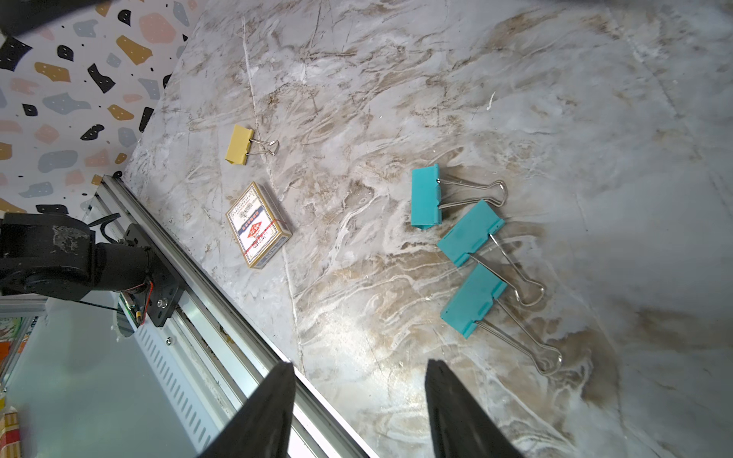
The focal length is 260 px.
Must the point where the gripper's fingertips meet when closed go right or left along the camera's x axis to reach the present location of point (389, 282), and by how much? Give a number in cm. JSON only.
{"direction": "right", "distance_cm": 2.6}

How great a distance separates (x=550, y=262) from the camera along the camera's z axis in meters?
0.193

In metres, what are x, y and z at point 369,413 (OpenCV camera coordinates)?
(0.007, 0.153, 0.226)

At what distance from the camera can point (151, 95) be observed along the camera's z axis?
57.2cm

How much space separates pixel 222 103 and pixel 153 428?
44.6cm

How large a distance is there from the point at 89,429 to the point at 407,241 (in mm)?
545

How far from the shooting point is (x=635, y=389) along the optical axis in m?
0.161

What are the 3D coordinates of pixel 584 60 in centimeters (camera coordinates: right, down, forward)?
(18.5, -12.9, 21.2)

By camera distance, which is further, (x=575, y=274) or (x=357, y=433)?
(x=357, y=433)

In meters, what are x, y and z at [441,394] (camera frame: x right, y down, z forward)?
(0.025, 0.048, 0.079)

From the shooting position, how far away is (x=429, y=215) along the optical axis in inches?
8.63

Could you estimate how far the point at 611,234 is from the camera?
0.596ft

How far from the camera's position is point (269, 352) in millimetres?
291

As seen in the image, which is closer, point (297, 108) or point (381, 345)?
point (381, 345)

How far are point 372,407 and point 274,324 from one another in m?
0.133

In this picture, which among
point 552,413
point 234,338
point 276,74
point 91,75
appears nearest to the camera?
point 552,413

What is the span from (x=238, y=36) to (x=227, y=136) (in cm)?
18.9

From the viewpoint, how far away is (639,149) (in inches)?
7.29

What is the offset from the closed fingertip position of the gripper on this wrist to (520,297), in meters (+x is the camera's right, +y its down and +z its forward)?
(0.121, -0.001, 0.101)

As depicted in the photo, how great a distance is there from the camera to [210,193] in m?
0.391

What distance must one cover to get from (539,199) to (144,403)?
51.9 centimetres

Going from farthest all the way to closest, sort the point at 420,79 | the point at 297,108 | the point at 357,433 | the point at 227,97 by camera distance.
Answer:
the point at 227,97 > the point at 297,108 > the point at 420,79 > the point at 357,433

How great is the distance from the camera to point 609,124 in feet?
0.641

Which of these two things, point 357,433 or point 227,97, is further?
point 227,97

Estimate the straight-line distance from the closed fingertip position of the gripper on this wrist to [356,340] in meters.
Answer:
0.158

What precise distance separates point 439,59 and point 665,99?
18.0 cm

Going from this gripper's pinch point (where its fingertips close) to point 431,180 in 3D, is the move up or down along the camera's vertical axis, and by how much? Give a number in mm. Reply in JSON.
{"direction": "up", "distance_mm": 89}
